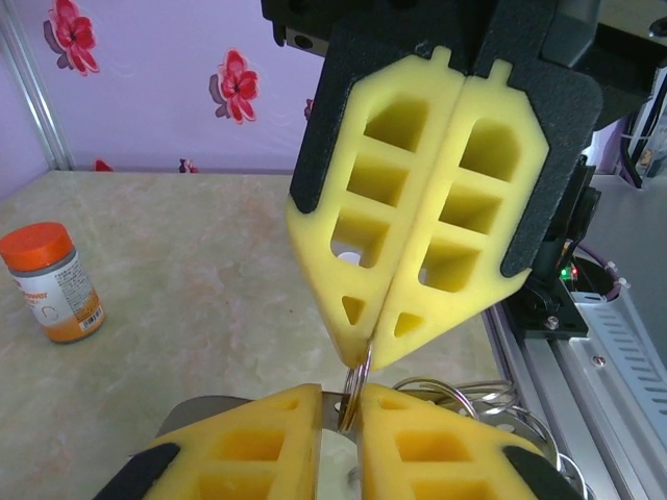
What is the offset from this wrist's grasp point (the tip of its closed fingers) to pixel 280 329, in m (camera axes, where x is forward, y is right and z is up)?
(0.314, -0.054, -0.050)

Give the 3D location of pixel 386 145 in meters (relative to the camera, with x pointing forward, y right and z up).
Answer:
(0.077, 0.010, 0.020)

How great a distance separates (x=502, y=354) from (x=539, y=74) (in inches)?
14.42

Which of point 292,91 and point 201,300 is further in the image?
point 292,91

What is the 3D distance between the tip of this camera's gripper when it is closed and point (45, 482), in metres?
0.31

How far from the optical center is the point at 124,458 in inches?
11.84

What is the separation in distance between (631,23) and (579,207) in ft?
1.07

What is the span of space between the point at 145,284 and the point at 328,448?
0.29 meters

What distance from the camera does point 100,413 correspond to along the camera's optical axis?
0.33 metres

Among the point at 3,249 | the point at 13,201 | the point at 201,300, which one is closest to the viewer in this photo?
the point at 3,249

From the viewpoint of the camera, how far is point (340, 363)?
14.69 inches

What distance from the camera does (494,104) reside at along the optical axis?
0.247 feet

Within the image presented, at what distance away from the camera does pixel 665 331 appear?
0.40 m

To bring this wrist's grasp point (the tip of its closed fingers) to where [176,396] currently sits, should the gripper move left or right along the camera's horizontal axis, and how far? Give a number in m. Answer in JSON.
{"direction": "left", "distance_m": 0.134}

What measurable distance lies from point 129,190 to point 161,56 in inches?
9.03

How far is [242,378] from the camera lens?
36.0 cm

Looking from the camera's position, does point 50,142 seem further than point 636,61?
Yes

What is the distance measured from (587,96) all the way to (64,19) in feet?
2.73

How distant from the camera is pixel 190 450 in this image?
0.207 ft

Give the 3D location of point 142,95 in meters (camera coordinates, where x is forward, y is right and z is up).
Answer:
(0.717, -0.337, 0.272)

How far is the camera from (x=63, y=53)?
0.69 meters

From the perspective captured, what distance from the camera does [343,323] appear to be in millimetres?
84

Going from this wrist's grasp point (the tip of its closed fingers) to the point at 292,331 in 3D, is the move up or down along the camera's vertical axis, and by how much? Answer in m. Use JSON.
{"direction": "down", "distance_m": 0.052}

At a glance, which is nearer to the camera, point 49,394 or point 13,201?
point 49,394

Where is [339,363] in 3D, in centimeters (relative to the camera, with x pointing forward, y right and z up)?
(37.3, 0.5, -10.3)

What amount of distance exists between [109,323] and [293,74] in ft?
1.57

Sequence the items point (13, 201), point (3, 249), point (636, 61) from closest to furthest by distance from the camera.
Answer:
point (636, 61) → point (3, 249) → point (13, 201)
